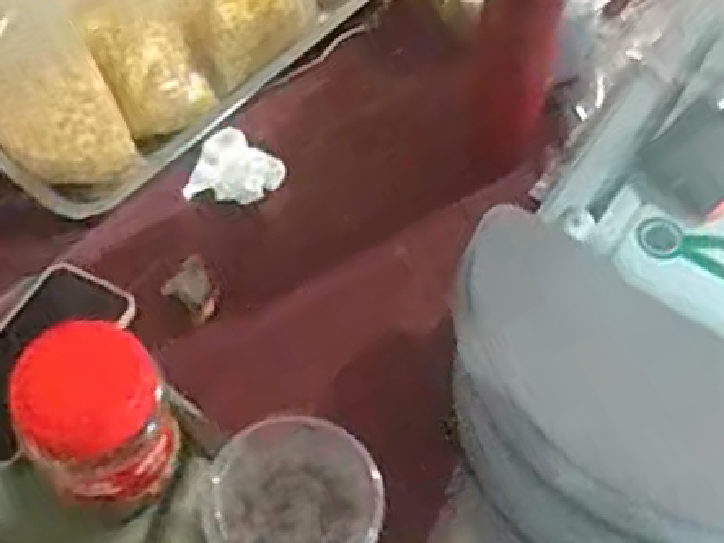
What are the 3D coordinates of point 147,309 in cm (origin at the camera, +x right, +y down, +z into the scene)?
(-16.9, 2.9, 78.9)

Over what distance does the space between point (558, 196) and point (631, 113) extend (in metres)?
0.116

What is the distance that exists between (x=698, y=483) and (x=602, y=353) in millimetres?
110

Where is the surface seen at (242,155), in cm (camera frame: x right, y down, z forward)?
(-10.2, -9.9, 84.7)

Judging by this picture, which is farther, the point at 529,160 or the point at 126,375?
the point at 529,160

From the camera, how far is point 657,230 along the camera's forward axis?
760 millimetres

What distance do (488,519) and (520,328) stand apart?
0.441 feet

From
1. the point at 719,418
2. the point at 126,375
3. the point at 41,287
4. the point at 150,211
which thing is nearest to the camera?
the point at 126,375

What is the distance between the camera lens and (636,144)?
807 mm

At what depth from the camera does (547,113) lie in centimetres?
86.9

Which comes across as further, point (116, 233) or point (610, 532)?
point (116, 233)

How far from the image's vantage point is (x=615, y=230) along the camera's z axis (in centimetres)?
75.5

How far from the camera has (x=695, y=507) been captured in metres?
0.638

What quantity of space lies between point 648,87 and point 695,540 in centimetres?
39.4

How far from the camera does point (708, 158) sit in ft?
2.584

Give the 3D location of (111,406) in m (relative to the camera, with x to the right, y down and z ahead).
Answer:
(-0.150, 0.081, 0.603)

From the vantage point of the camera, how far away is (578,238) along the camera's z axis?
2.380 ft

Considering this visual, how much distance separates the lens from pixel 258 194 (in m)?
0.831

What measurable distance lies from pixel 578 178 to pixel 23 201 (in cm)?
44.1

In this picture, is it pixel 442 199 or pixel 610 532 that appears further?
pixel 442 199

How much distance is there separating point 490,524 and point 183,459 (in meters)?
0.217

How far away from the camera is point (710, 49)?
0.850m

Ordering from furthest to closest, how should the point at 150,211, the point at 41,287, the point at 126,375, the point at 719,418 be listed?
1. the point at 150,211
2. the point at 41,287
3. the point at 719,418
4. the point at 126,375
